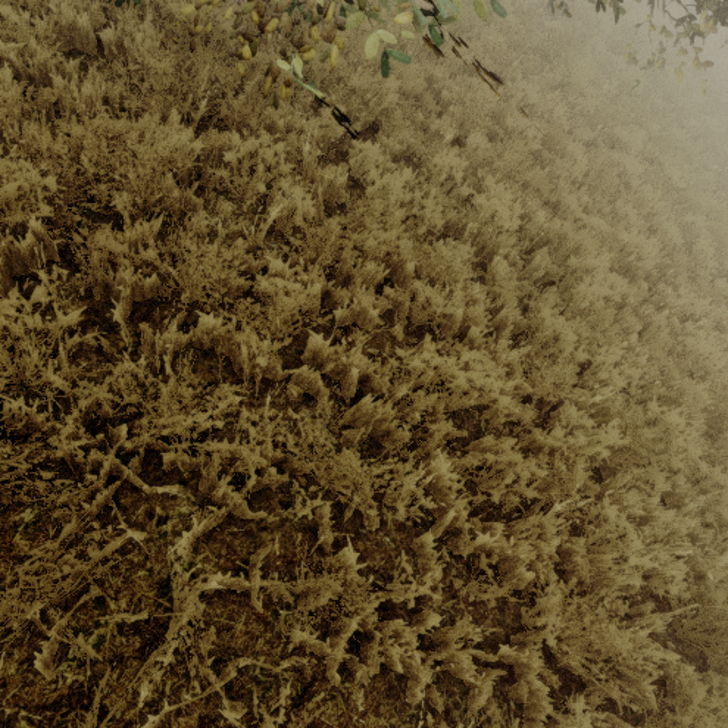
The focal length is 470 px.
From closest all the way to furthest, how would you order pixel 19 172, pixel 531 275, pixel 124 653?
pixel 124 653, pixel 19 172, pixel 531 275

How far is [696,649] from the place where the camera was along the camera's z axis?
3.91 meters

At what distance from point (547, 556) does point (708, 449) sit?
9.15 feet

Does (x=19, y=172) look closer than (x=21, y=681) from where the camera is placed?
No

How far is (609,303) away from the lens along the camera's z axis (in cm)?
533

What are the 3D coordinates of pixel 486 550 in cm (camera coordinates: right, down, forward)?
(89, 134, 344)

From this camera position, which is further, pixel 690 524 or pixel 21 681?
pixel 690 524

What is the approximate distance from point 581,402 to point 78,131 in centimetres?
465

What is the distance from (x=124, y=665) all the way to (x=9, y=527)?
0.91m

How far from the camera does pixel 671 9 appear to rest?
66.1 feet

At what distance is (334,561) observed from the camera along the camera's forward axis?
298 centimetres

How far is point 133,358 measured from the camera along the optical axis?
3.25 metres

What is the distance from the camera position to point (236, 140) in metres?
3.86

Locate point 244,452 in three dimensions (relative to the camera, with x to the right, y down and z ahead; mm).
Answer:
(-646, 475, 2693)

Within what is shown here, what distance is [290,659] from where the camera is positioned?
2.72m

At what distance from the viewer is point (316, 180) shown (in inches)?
177

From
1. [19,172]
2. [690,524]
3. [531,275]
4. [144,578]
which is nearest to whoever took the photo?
[144,578]

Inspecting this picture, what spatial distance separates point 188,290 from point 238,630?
6.92 ft

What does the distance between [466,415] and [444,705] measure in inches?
79.9

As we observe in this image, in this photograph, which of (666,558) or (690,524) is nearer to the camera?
(666,558)

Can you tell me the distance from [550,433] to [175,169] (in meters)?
3.76

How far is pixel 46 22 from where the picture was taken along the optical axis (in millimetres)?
4017

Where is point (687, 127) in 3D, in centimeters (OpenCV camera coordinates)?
(780, -572, 1042)
